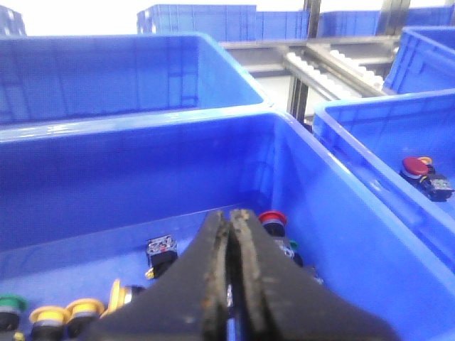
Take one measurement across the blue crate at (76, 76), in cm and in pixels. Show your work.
Actual span ≈ 14.6 cm
Edges: (126, 35), (132, 112)
Span in the image = √((132 − 126)² + (112 − 35)²) = 77 px
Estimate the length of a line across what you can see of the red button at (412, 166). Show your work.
Actual span ≈ 3.2 cm
Edges: (404, 166), (426, 166)
Span in the image = 426 − 404 = 22 px
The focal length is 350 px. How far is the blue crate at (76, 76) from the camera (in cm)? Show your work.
Distance from the camera = focal length × actual span ÷ span in the image = 350 × 14.6 ÷ 77 = 66.4 cm
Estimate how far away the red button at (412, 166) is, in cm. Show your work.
Distance from the camera = focal length × actual span ÷ span in the image = 350 × 3.2 ÷ 22 = 50.9 cm
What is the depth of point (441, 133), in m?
0.614
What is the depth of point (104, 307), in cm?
38.3
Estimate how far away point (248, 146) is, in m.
0.470
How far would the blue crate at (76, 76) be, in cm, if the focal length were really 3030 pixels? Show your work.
Distance from the camera = focal length × actual span ÷ span in the image = 3030 × 14.6 ÷ 77 = 574.5 cm
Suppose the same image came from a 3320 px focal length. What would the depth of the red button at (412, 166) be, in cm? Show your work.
Distance from the camera = focal length × actual span ÷ span in the image = 3320 × 3.2 ÷ 22 = 482.9 cm
